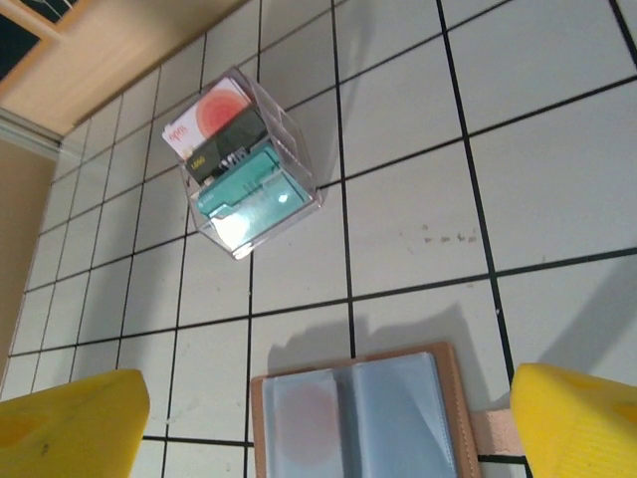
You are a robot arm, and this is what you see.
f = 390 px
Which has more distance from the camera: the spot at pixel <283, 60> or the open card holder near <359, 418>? The spot at pixel <283, 60>.
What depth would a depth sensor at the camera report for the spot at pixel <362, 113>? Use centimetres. About 33.4 centimeters.
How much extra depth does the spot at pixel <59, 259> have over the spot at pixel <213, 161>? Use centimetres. About 24.9 centimeters.
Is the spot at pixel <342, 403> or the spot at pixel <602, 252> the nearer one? The spot at pixel <602, 252>.
